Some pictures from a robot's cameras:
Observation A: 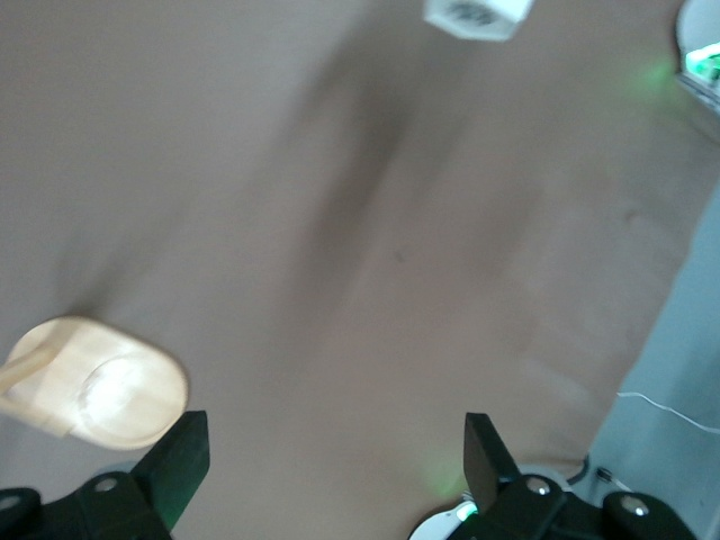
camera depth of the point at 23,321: 54.8 cm
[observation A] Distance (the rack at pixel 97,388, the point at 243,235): 27.6 cm
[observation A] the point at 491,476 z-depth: 11.8 cm
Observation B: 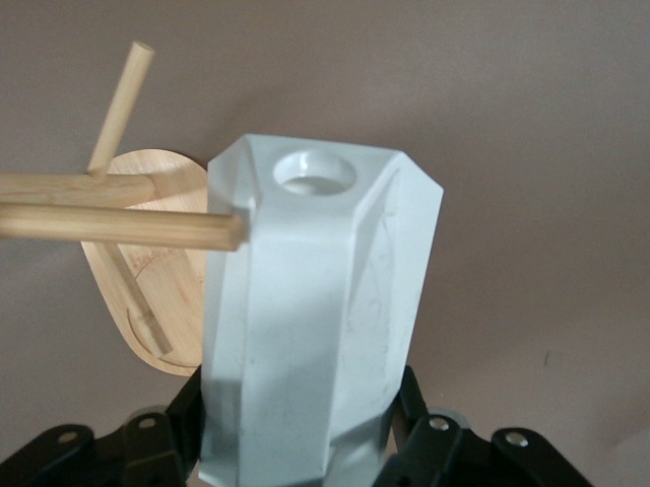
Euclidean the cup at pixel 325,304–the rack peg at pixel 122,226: 5.3 cm
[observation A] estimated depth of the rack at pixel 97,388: 56.6 cm
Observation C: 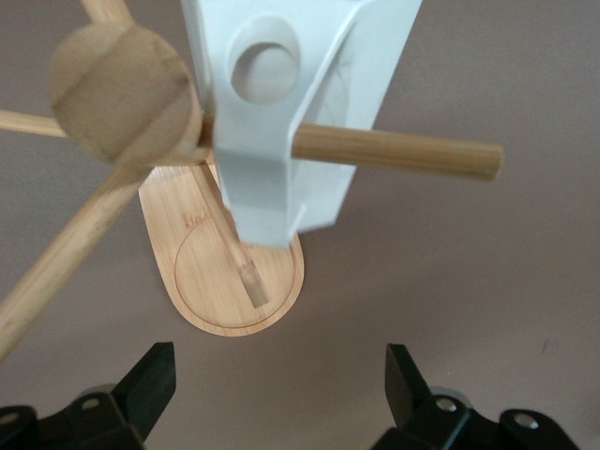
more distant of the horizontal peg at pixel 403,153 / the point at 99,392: the point at 99,392
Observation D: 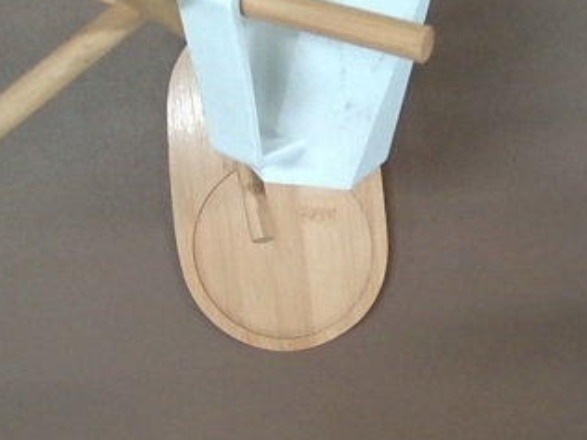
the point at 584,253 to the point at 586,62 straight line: 12.5 cm
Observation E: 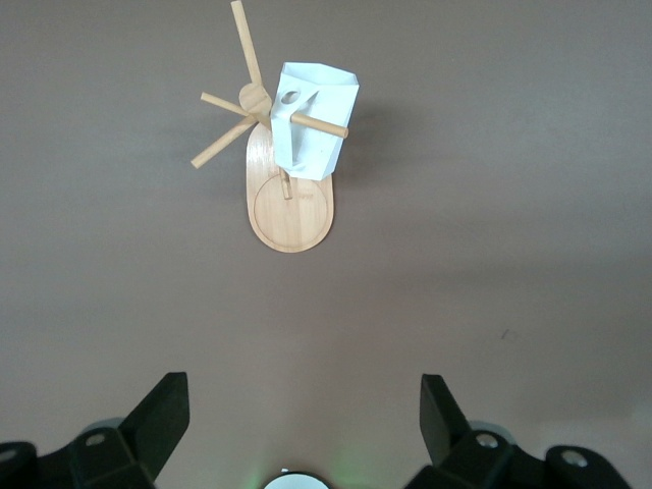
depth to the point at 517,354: 68.9 cm
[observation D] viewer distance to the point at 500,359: 48.0 cm
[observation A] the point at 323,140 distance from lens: 63.8 cm
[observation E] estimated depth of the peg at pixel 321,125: 35.0 cm
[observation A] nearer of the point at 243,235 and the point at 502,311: the point at 243,235
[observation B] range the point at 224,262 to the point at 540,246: 45.1 cm
